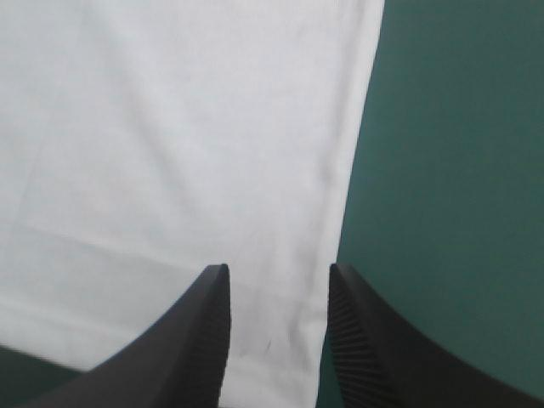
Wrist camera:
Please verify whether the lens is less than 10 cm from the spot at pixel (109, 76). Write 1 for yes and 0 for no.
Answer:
0
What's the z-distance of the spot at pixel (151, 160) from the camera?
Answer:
22.4 cm
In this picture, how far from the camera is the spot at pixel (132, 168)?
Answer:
22.4 cm
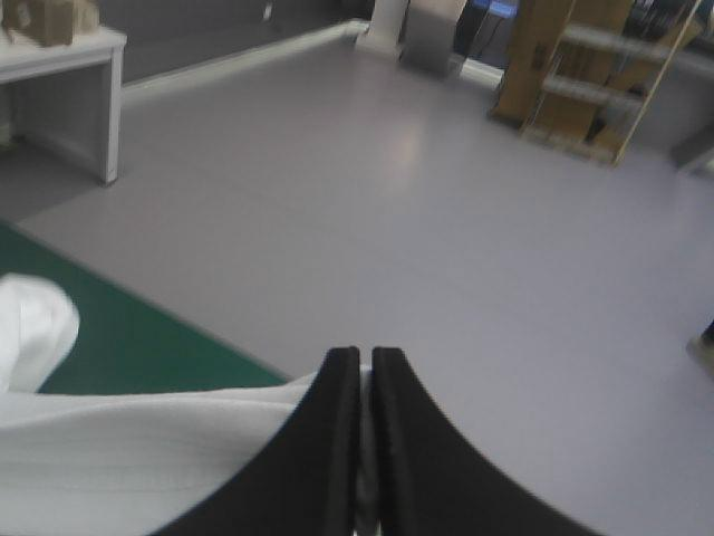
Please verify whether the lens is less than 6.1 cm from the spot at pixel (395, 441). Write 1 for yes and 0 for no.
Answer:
0
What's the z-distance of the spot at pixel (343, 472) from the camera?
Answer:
7.5 cm
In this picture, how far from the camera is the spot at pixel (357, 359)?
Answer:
11.2 cm
